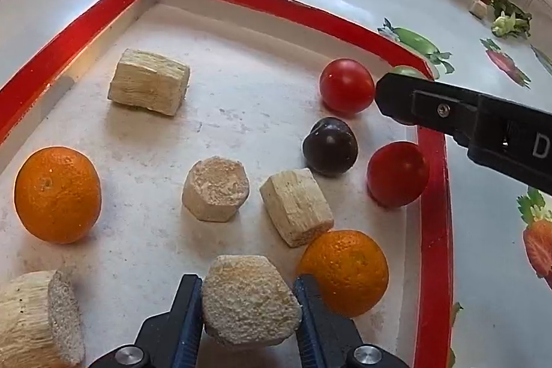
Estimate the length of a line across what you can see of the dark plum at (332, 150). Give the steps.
Actual size ≈ 2.6 cm
Opposite edges: (311, 129), (350, 168)
Size in pixels = √((350 − 311)² + (168 − 129)²) = 55 px
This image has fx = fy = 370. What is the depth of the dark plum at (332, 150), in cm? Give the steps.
Distance from the camera = focal length × actual size / size in pixels = 370 × 2.6 / 55 = 17.5 cm
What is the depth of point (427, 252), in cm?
15.2
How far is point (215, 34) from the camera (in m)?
0.227
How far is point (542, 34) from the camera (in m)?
0.467
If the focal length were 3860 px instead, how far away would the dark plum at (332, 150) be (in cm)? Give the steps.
Distance from the camera = focal length × actual size / size in pixels = 3860 × 2.6 / 55 = 182.5 cm
